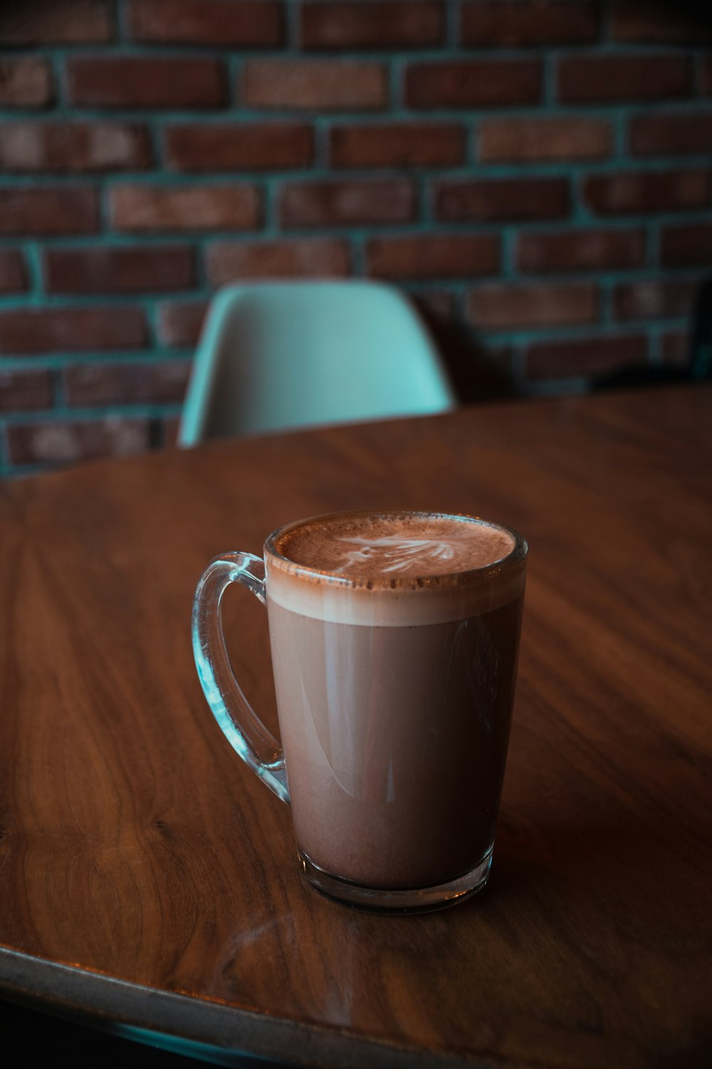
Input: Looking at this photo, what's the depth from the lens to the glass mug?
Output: 56 cm from the camera.
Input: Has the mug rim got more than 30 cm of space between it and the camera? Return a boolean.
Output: True
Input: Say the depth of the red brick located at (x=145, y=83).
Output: It's roughly 188 cm from the lens.
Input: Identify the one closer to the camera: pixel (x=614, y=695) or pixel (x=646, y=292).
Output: Looks like pixel (x=614, y=695).
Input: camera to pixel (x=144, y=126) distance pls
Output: Depth: 190 cm.
